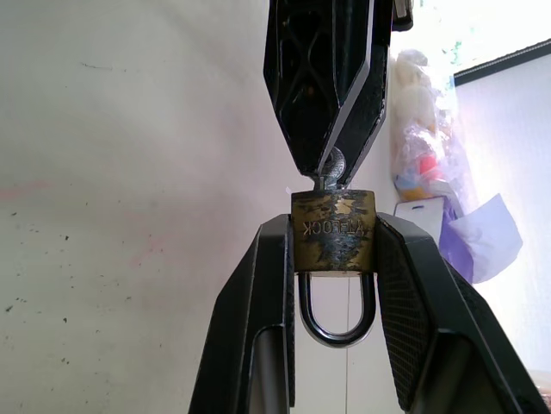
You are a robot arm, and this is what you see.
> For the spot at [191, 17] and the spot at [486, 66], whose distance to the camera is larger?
Farther: the spot at [486, 66]
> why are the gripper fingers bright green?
They aren't, they're black.
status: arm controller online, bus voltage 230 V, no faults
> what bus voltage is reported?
The reported bus voltage is 230 V.
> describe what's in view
A worn brass padlock is held between black gripper fingers, with another black gripper above it at the key end, over a pale scuffed surface with a clear plastic bag off to the right.
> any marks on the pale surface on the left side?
Yes, it has small dark specks and faint reddish smudges.
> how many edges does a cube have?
12 edges
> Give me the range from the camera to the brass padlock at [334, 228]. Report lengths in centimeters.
Approximately 9.0 centimetres.
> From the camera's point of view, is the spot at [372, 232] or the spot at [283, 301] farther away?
The spot at [372, 232] is further.
